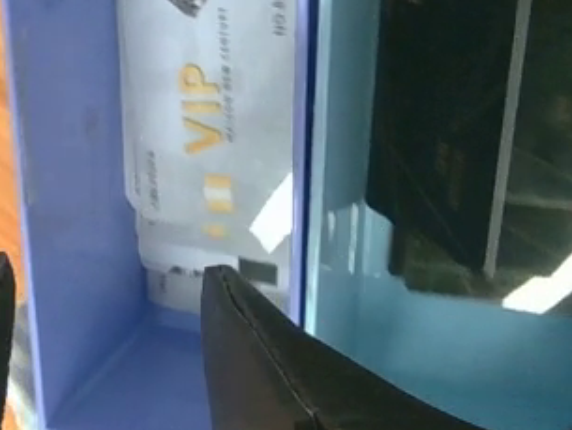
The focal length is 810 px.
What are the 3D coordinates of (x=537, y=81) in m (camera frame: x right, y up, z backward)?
(0.060, 0.033, -0.213)

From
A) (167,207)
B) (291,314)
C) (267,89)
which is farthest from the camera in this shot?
(167,207)

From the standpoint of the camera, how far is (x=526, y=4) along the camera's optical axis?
0.194 m

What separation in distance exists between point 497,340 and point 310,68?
11.6cm

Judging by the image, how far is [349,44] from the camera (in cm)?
19.3

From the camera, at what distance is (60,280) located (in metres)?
0.223

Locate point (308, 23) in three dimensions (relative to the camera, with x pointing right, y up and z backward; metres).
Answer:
(0.004, 0.038, -0.166)

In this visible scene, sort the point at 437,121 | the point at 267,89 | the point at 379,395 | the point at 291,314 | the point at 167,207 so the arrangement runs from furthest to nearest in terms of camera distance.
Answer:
the point at 167,207 → the point at 267,89 → the point at 437,121 → the point at 291,314 → the point at 379,395

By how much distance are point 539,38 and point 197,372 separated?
0.134m

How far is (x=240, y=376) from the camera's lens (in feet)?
0.364

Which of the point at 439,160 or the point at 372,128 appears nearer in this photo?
the point at 439,160

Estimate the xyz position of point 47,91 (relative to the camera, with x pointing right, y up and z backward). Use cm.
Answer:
(-6.2, 3.2, -20.5)

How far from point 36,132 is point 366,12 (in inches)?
3.49

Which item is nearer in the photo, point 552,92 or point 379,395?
point 379,395

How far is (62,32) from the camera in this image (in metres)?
0.208

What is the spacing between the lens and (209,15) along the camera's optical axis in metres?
0.229

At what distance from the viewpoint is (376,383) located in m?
0.097

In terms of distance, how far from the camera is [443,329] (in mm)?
253

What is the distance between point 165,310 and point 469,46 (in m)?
0.133

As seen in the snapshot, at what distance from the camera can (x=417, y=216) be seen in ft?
0.741

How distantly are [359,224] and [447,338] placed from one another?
4.3cm

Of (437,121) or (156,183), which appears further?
(156,183)

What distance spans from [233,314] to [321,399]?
3.2 centimetres
